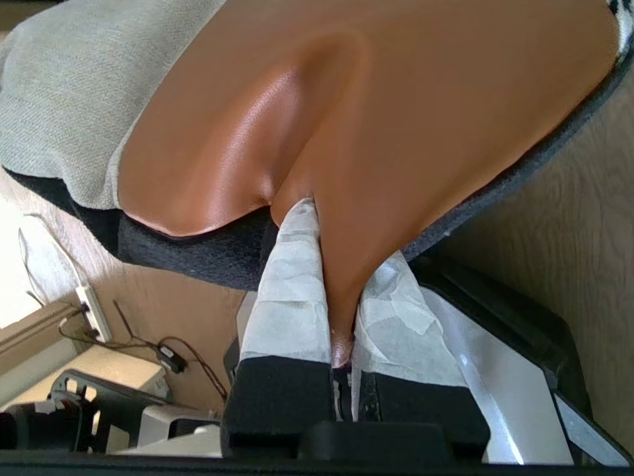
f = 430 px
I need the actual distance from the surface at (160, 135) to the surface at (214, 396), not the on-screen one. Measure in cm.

115.6 centimetres

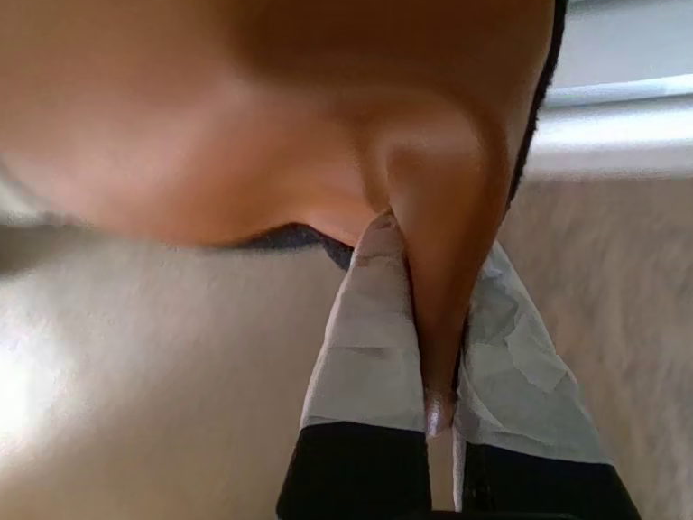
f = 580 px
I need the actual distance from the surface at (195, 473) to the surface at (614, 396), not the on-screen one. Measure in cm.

43.5 centimetres

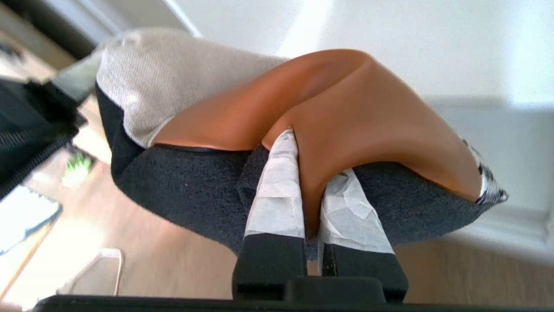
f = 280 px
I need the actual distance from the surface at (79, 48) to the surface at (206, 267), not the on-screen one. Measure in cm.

95.5 centimetres

